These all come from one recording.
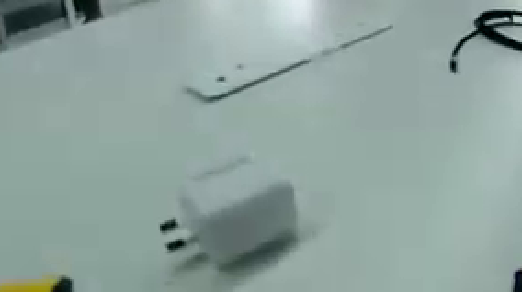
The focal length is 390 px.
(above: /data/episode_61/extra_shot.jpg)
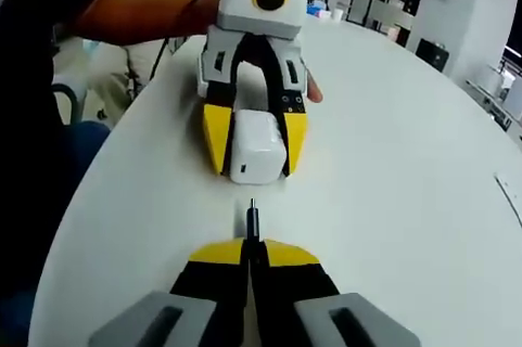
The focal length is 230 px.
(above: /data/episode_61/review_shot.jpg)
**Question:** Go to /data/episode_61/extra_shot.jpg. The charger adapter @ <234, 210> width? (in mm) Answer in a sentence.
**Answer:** To fit around the charger adapter @ <234, 210>, the fingers should spread 44 mm.

